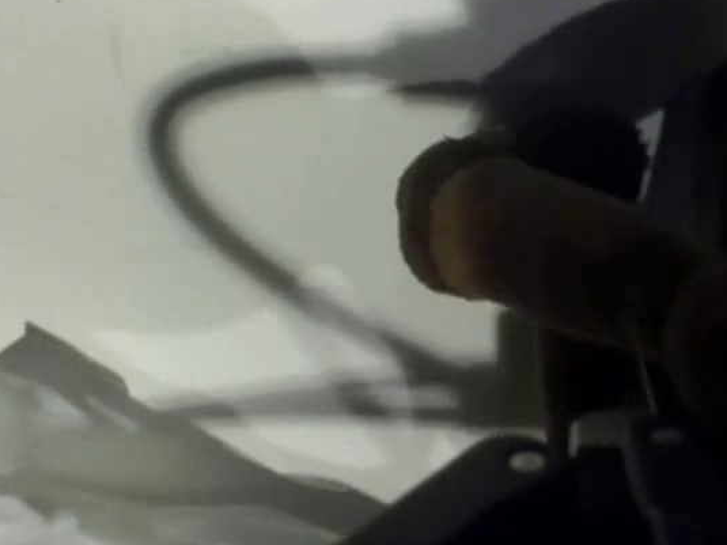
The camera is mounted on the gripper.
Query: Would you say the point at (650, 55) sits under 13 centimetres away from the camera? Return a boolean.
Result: False
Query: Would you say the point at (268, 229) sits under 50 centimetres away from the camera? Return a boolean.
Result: True
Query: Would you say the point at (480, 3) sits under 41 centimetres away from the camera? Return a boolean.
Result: True
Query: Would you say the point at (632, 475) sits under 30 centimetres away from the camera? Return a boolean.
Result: True
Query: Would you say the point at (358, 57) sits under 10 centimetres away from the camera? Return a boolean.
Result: False
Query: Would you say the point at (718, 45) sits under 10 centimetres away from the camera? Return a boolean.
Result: False
